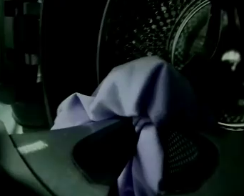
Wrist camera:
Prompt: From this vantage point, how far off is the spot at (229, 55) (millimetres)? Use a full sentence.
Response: The spot at (229, 55) has a depth from the camera of 228 mm.

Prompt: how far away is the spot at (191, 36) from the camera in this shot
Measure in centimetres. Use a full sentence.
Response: The spot at (191, 36) is at a depth of 31 cm.

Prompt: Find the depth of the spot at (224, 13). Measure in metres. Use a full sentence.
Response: Relative to the camera, the spot at (224, 13) sits at a depth of 0.17 m.

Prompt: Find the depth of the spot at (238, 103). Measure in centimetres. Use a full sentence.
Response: The z-distance from the camera to the spot at (238, 103) is 25 cm.

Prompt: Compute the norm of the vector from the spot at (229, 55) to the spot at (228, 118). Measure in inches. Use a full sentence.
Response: Between the spot at (229, 55) and the spot at (228, 118), the distance is 9 in.

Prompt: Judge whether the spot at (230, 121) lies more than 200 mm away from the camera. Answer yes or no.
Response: Yes.

